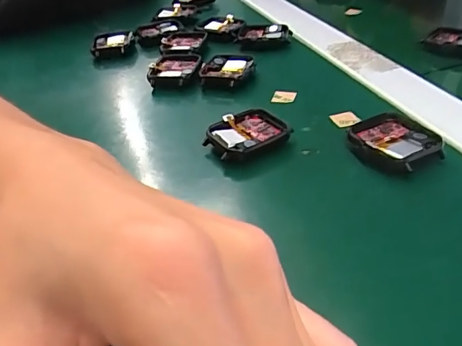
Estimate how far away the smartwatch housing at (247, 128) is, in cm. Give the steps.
Endpoints: (202, 145), (290, 127)
Physical size ≈ 5.3 cm
Size in the image = √((290 - 202)² + (145 - 127)²) = 90 px
Focal length ≈ 450 px
Depth = focal length × physical size / size in the image = 450 × 5.3 / 90 = 26.5 cm
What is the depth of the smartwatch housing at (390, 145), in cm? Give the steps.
Endpoints: (360, 121), (443, 158)
Physical size ≈ 5.0 cm
Size in the image = √((443 - 360)² + (158 - 121)²) = 91 px
Depth = focal length × physical size / size in the image = 450 × 5.0 / 91 = 24.7 cm
